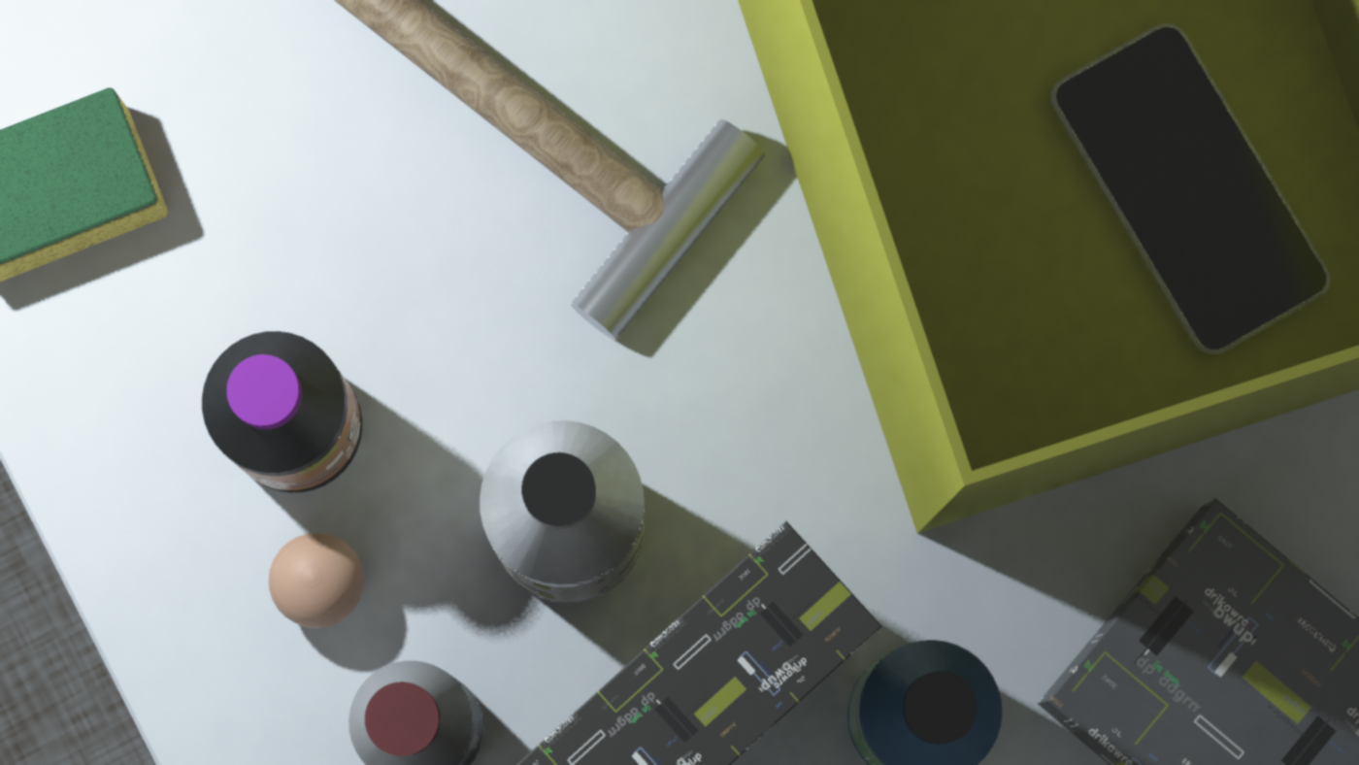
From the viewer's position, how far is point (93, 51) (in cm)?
149.8

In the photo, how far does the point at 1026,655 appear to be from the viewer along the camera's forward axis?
1.466 m

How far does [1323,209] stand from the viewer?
1.492 meters

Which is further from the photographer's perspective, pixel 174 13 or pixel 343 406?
pixel 174 13

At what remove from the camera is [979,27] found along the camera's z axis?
1501 mm

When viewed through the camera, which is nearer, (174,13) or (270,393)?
(270,393)

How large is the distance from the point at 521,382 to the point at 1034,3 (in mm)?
298

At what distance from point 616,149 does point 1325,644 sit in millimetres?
394

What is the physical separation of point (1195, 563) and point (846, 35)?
0.294m

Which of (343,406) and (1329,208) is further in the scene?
(1329,208)

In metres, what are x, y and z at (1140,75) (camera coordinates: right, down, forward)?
(0.214, -0.142, 1.491)

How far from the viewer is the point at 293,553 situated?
1.430 m

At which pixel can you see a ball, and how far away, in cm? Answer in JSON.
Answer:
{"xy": [315, 580], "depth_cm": 142.4}

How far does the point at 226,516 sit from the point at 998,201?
384 millimetres

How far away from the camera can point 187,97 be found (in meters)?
1.496

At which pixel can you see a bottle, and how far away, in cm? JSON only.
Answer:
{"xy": [564, 511], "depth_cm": 129.1}

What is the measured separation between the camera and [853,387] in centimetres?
148.1

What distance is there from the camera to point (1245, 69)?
4.921ft

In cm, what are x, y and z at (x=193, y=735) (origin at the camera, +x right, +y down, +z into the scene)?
(-22.0, 16.0, 145.7)
